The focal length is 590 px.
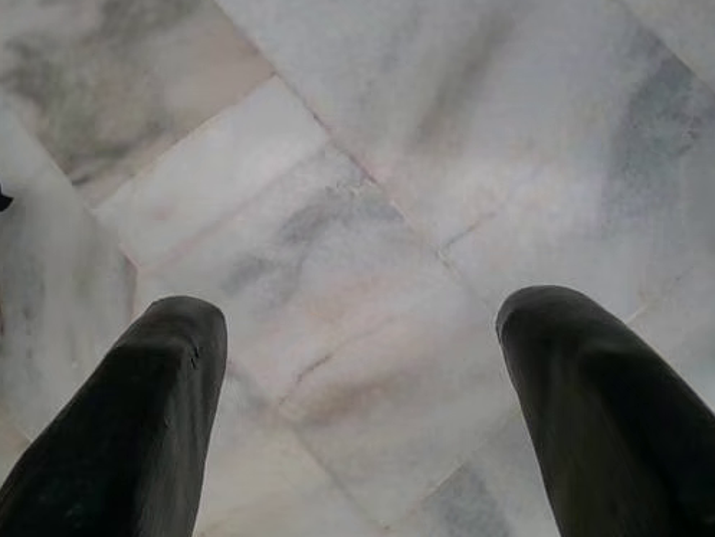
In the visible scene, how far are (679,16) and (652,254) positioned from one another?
25.4 centimetres

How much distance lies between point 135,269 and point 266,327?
0.664 ft

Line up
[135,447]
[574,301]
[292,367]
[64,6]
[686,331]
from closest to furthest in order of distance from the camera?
[135,447] < [574,301] < [686,331] < [292,367] < [64,6]

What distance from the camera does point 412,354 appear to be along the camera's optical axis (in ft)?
2.262

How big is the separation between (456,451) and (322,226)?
0.307 metres

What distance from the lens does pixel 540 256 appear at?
26.16 inches

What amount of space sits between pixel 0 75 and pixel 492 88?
696mm

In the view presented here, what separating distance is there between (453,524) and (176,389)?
68.1 centimetres

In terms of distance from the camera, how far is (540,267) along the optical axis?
664 mm

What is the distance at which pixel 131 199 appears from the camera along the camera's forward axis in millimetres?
779

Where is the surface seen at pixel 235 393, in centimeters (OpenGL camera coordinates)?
(-15.5, -15.9, -73.5)

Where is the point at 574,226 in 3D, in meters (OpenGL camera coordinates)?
(0.239, 0.045, -0.659)

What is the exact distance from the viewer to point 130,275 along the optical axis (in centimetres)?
77.7

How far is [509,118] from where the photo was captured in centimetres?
67.7

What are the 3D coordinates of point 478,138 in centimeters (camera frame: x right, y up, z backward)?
(13.8, 14.7, -68.2)

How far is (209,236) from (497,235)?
1.165ft

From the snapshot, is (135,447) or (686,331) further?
(686,331)

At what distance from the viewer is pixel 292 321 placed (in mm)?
721

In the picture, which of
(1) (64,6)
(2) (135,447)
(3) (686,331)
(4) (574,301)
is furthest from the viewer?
(1) (64,6)

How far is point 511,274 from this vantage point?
0.669 meters

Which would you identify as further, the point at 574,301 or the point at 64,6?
the point at 64,6

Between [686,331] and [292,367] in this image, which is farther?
[292,367]

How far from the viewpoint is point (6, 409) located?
82.6cm
